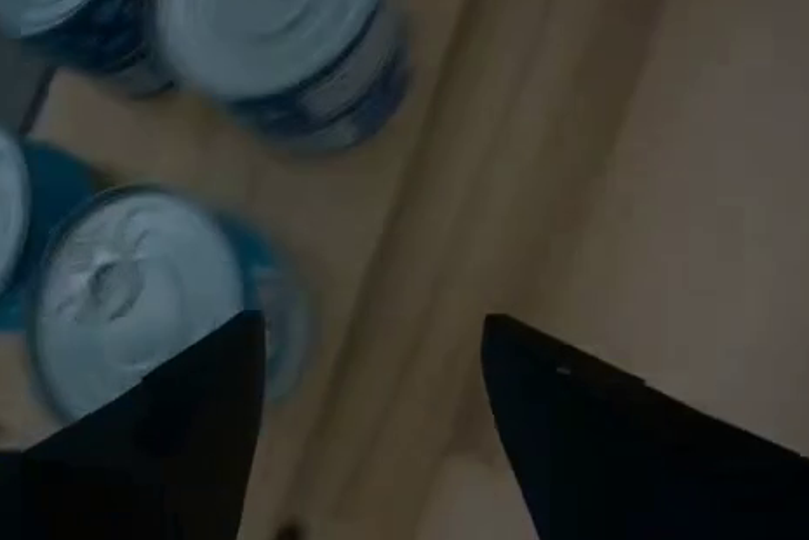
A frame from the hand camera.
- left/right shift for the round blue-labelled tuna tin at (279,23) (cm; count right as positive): -3
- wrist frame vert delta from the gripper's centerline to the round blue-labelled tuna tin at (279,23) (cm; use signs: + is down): -6
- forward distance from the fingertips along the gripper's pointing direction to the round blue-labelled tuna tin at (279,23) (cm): 9
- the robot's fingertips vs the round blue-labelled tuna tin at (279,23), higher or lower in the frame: lower
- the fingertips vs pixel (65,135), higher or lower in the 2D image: lower
